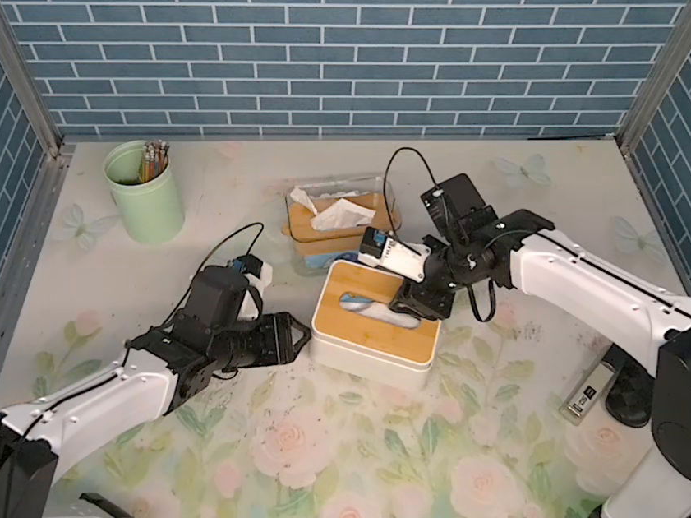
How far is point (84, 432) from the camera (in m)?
0.50
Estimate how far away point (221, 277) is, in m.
0.71
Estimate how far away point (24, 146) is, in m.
1.18
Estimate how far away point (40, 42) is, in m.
1.09
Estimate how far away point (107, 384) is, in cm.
55.3
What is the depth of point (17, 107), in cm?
115.9
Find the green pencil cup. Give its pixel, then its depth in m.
(151, 210), 0.983 m
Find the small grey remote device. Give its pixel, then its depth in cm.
(580, 403), 86.0 cm
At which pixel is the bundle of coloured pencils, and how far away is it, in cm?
(154, 155), 96.0 cm
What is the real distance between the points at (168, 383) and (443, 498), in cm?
43.8
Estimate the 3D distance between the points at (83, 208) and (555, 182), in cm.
89.7
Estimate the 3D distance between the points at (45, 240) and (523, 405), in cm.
84.2
